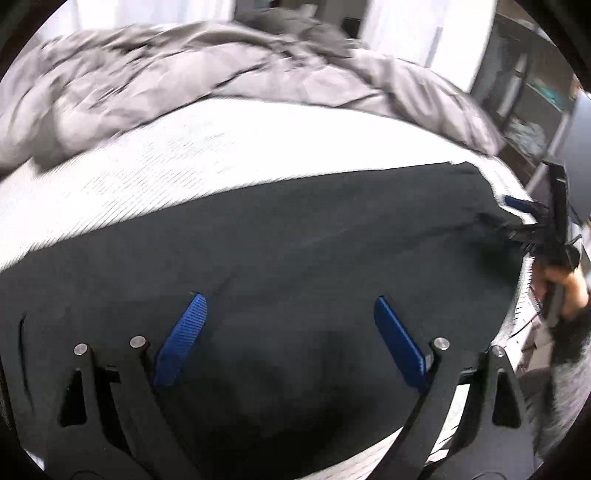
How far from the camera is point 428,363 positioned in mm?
66

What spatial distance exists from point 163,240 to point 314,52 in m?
0.756

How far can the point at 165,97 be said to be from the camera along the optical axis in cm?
41.5

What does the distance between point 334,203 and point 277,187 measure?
0.068 metres

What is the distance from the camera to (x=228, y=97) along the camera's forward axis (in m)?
0.535

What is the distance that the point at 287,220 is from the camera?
0.754ft

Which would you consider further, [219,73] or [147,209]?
[219,73]

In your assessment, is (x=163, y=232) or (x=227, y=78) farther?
(x=227, y=78)

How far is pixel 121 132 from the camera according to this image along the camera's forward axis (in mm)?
363

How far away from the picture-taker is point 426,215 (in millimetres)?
262

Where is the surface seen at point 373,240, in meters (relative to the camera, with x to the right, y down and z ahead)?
(0.086, 0.004, 0.223)

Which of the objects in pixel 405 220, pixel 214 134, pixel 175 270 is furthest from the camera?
pixel 214 134

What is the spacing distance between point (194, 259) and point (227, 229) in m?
0.044

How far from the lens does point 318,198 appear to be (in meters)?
0.257

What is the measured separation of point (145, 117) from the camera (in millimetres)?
390

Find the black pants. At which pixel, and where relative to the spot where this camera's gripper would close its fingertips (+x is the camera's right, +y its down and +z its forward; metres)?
(296, 251), offset (0.006, -0.022, 0.073)

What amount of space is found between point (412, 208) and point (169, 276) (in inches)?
11.23

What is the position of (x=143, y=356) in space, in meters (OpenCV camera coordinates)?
(-0.056, 0.046, 0.066)
